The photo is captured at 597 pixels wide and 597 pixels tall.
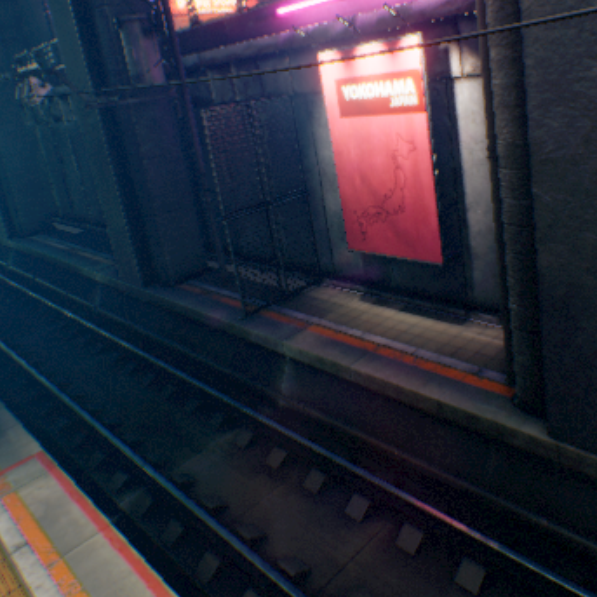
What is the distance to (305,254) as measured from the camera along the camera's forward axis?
1507cm

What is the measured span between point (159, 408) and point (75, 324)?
7.18 m

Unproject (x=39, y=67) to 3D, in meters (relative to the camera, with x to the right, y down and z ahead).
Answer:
(-5.23, -4.76, 11.36)

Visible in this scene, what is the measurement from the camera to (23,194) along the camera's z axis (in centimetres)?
2643

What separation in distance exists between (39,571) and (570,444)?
6.84 m

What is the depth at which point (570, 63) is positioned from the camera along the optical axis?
5492mm

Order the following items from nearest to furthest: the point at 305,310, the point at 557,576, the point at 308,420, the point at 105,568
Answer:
the point at 557,576 → the point at 105,568 → the point at 308,420 → the point at 305,310

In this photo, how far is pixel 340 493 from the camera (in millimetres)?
9511

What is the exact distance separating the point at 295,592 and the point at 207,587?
1493mm

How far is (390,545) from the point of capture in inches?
329

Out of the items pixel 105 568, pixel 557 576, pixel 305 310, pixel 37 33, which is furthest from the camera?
pixel 37 33

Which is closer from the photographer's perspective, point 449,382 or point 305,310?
point 449,382

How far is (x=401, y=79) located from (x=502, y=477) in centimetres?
687

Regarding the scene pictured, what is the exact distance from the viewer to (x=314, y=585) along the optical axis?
26.5ft

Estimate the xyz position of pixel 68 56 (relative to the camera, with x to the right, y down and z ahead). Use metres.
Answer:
(-6.30, -6.75, 15.32)

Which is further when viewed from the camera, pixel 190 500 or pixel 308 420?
pixel 308 420

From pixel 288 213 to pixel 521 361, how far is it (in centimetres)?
717

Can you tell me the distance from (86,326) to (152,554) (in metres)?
9.95

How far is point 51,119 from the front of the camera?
2577 cm

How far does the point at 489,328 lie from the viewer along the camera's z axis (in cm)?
1083

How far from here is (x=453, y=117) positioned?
991 centimetres

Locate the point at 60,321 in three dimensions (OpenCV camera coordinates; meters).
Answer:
(-7.63, 0.55, 19.41)

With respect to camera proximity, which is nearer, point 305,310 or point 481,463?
point 481,463
